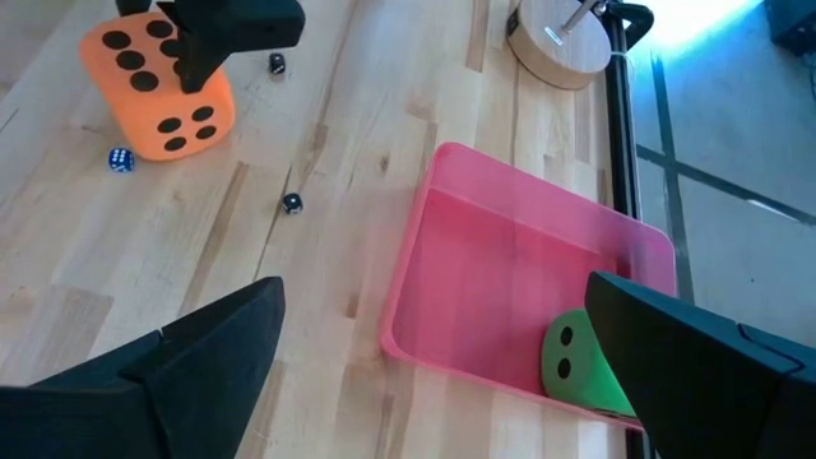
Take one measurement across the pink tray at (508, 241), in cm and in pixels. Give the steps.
Physical size: about 18.9 cm
Edge pixels: (504, 389), (565, 191)
Apparent size = sqrt((565 - 504)^2 + (389 - 191)^2) = 207 px
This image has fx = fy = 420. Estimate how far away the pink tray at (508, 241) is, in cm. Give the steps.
Depth = focal length * physical size / apparent size = 420 * 18.9 / 207 = 38.3 cm
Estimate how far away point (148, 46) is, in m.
0.29
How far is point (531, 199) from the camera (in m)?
0.41
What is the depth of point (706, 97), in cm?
223.1
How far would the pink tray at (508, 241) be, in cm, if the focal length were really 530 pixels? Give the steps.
Depth = focal length * physical size / apparent size = 530 * 18.9 / 207 = 48.4 cm
